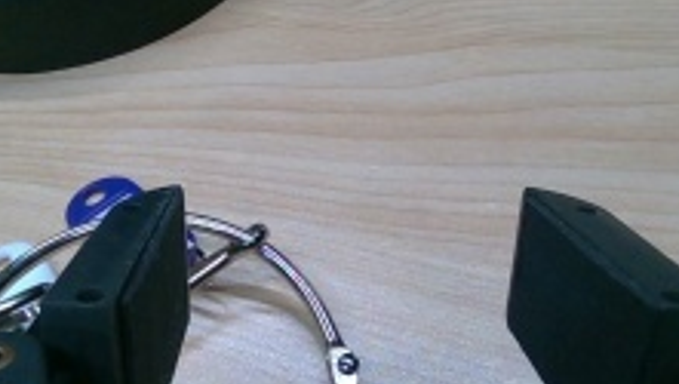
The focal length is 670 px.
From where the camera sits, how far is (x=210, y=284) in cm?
16.1

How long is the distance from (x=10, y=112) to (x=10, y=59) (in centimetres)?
2.3

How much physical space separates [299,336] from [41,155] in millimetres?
107

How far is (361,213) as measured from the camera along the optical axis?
17.1 cm

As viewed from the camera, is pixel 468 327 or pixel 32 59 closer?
pixel 468 327

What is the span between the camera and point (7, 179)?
0.637ft

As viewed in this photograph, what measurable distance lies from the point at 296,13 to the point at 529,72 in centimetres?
8.4

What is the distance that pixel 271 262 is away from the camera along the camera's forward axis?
0.15 metres

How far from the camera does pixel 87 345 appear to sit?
0.07 m

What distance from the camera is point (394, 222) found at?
0.17 metres

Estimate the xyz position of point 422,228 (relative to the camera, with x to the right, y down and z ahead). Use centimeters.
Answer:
(2.0, 0.9, 16.6)

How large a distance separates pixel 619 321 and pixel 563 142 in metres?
0.11

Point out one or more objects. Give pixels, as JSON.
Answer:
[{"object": "metal key ring", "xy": [324, 354]}]

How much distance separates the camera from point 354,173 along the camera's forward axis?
0.18 meters

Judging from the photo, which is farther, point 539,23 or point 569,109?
point 539,23

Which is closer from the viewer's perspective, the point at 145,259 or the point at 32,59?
the point at 145,259

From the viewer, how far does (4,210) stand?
0.19 m

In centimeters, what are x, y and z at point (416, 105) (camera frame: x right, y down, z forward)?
(2.2, -2.5, 19.7)
